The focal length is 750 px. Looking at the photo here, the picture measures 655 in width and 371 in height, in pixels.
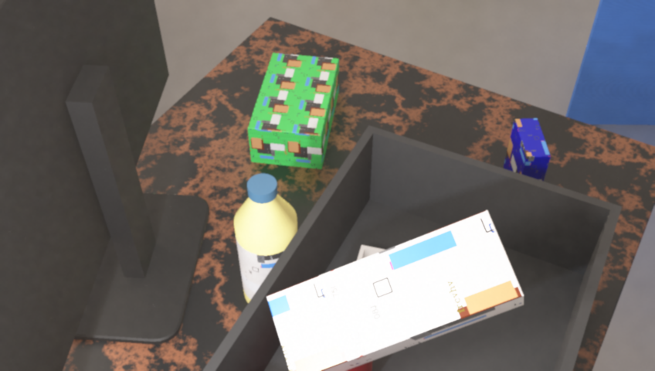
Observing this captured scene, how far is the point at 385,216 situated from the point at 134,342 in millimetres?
342

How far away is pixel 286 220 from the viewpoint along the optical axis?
778 mm

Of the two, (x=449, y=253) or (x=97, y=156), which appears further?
(x=97, y=156)

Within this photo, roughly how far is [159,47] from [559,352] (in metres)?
0.619

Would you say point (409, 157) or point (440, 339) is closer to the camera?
point (440, 339)

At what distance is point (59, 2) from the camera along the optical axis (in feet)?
2.204

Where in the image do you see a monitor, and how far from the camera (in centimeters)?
(85, 184), 75.5 centimeters

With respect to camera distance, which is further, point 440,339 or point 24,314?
point 440,339

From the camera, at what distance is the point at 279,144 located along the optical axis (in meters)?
1.000

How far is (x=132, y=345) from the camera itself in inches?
32.90

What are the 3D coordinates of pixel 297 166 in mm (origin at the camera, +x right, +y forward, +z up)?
(-41, 1025, 26)

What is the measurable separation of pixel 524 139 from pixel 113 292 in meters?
0.530

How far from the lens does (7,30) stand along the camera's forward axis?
0.580 m

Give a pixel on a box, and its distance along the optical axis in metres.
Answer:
(396, 297), 0.647 metres

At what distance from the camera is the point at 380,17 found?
2.338 metres

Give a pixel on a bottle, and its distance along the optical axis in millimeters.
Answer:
[262,231], 768 millimeters

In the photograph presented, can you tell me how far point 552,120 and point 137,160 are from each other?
0.588m

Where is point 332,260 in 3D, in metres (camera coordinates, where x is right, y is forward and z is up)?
(0.006, 0.912, -0.091)

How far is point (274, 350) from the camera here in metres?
0.819

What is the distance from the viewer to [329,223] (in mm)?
853
